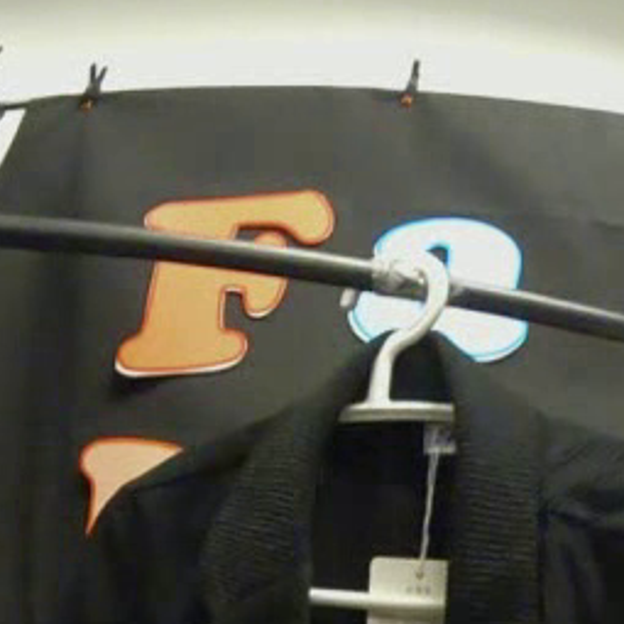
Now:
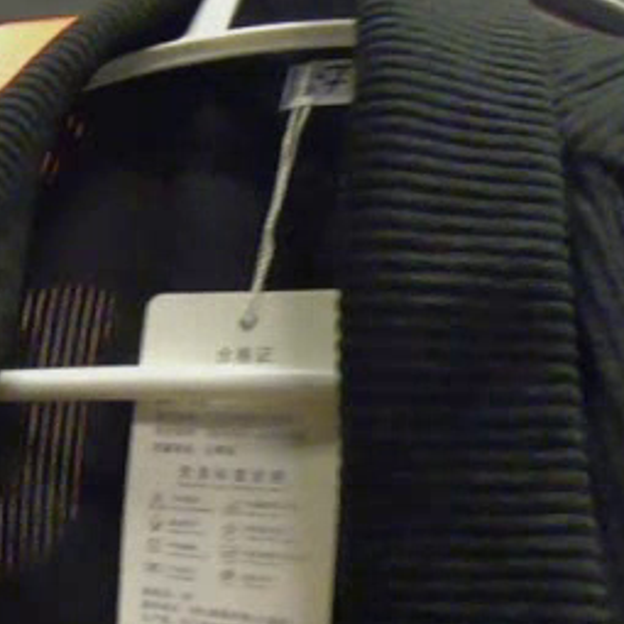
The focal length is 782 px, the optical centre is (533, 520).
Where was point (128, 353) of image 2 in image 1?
[362, 585]
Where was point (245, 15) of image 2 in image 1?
[396, 386]
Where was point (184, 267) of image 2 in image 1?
[382, 537]
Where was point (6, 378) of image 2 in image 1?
[311, 596]
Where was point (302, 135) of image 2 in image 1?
[436, 472]
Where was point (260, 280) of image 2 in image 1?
[423, 552]
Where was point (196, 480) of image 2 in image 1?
out of view
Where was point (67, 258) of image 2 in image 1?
[328, 536]
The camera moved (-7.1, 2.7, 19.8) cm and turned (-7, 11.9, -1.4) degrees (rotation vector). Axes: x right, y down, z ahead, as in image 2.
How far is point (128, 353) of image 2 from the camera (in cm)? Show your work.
Match in image 1: (362, 585)
Lens distortion: too large to triangulate
Estimated depth ≈ 14.8 cm
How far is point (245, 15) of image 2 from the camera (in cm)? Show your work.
Match in image 1: (396, 386)
Lens distortion: too large to triangulate
Estimated depth ≈ 15.3 cm
